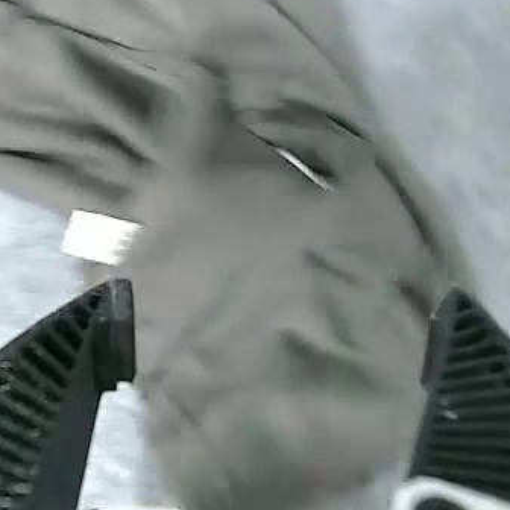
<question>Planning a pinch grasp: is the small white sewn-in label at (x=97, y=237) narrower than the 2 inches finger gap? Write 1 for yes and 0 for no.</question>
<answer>1</answer>
